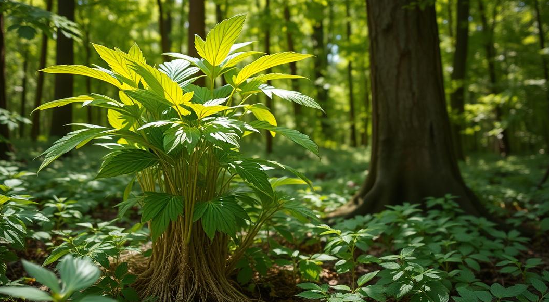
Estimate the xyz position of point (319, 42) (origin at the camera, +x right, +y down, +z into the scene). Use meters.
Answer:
(2.18, -5.40, 15.67)

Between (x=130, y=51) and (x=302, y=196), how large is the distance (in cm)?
213

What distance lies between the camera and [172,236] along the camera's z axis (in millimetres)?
1773

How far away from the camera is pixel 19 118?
3.31 meters

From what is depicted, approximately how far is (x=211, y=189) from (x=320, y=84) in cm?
1245

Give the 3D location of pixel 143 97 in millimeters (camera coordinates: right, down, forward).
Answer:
(-624, -257, 1445)

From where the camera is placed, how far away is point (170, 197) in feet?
5.14

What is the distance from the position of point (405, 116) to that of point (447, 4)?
10.2m

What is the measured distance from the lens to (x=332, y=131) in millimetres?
15537

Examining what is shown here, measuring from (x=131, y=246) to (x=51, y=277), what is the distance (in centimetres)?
114

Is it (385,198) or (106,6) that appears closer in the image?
(385,198)

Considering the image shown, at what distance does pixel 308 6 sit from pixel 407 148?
6.84 meters

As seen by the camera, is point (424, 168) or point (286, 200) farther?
point (424, 168)

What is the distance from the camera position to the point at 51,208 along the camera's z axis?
235 centimetres

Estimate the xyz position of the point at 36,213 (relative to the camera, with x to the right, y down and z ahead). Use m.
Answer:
(-1.30, 0.34, 1.62)

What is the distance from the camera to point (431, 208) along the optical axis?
340 cm

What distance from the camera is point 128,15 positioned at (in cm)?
1119

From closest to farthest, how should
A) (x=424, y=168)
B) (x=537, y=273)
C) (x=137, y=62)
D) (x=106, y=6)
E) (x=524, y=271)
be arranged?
(x=137, y=62) → (x=524, y=271) → (x=537, y=273) → (x=424, y=168) → (x=106, y=6)

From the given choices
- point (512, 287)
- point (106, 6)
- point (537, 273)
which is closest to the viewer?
point (512, 287)

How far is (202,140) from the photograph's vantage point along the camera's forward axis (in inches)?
60.5

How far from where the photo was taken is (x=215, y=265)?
1.83 meters

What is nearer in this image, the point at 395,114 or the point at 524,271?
the point at 524,271

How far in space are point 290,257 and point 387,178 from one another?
1.74 m
